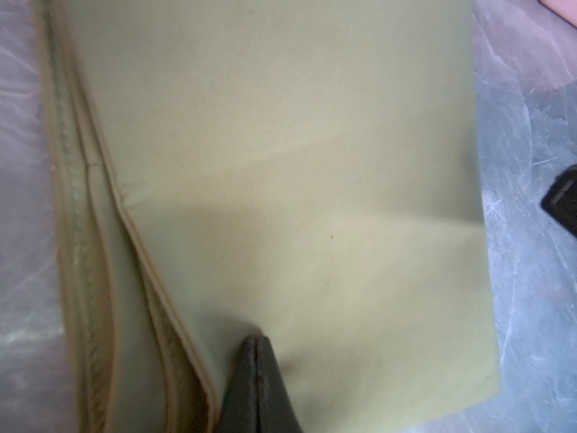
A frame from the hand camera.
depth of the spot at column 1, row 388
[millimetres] 60 mm
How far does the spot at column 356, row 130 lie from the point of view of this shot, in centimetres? 11.5 cm
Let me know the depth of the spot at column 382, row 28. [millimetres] 126 mm
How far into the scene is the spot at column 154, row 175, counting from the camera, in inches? 3.0 in
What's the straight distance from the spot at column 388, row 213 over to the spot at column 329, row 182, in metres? 0.036 m
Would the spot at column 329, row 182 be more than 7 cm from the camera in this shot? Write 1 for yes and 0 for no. 1
